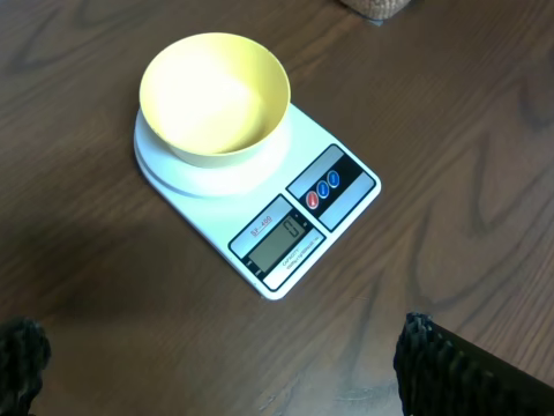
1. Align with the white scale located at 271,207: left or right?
Right.
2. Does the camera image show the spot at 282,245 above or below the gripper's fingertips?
Above.
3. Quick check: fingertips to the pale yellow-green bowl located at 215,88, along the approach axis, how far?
About 278 mm.
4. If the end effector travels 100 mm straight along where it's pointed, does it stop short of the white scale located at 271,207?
Yep.
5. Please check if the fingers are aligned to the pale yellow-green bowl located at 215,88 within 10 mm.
Nope.
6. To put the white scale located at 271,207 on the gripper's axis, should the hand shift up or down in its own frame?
Down.
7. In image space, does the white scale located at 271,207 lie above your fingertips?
Yep.
